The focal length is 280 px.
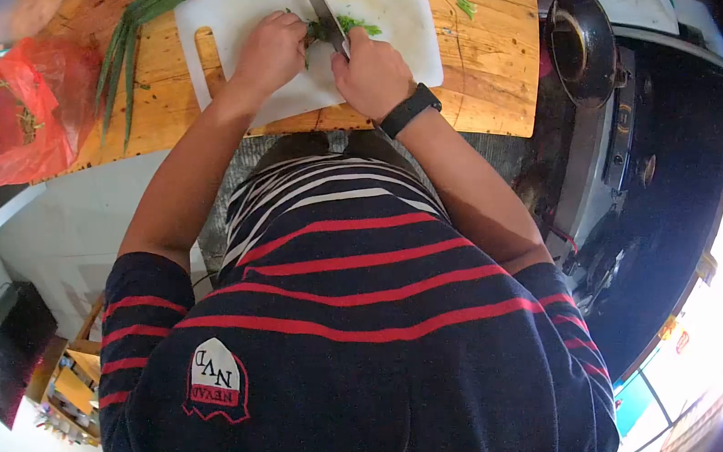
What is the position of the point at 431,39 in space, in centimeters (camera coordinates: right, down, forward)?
(12.3, -30.4, 37.6)

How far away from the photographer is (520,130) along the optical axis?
1.680ft

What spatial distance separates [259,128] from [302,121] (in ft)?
0.230

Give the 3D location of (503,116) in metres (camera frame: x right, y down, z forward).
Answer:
(0.295, -0.221, 0.489)

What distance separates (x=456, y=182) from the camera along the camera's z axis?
0.281 m

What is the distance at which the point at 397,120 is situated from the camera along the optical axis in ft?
0.877

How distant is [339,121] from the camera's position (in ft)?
1.398

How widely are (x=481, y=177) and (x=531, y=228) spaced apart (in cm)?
9.8

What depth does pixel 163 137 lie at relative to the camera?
0.366m

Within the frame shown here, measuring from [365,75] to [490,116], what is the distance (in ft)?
1.131

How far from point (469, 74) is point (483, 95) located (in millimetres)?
51

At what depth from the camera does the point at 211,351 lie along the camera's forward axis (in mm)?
134

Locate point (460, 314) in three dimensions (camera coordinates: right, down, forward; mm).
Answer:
(68, 59, 174)

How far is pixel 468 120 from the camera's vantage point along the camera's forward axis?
480 millimetres

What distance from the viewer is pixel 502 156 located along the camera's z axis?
154.6cm

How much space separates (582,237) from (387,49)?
1.465m

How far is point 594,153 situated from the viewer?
100.7cm
